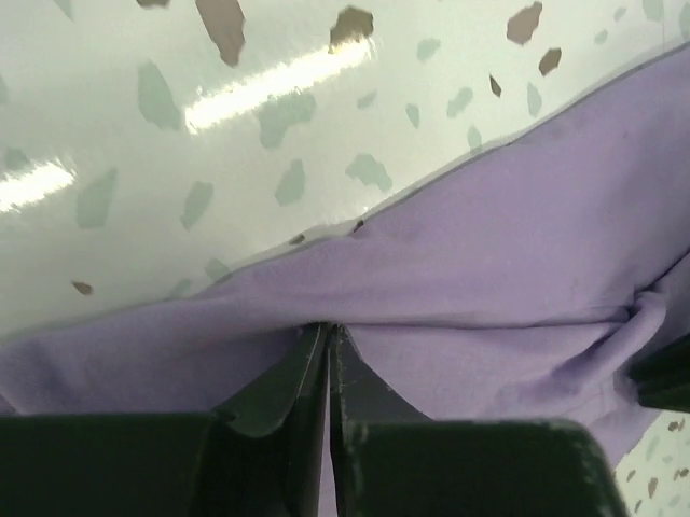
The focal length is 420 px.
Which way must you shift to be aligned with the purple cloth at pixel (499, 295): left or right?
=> Right
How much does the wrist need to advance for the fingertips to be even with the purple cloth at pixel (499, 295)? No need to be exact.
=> ~3 centimetres
